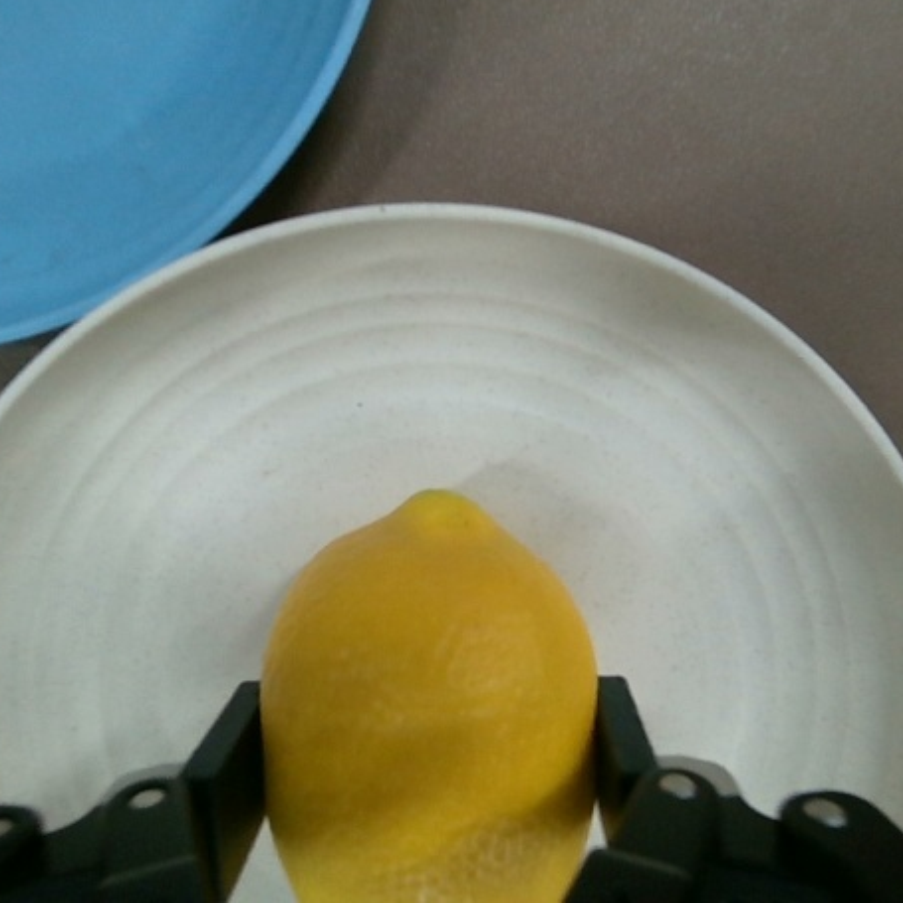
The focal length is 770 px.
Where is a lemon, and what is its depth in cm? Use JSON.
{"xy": [431, 665], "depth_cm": 12.4}
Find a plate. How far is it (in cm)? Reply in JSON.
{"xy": [330, 366], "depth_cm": 15.6}
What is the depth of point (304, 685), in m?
0.128
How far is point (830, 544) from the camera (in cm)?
15.5
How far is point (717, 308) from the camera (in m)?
0.142
